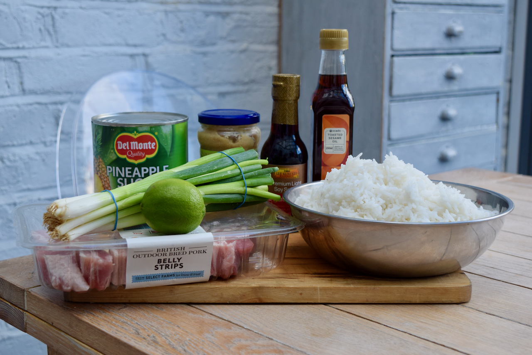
length the plastic tray of pork please
A. 38.2 centimeters B. 22.4 centimeters

B.

Does a 2.6 centimeters opening suffice to grasp the bunch of spring onion across its width?
A. Yes B. No

B.

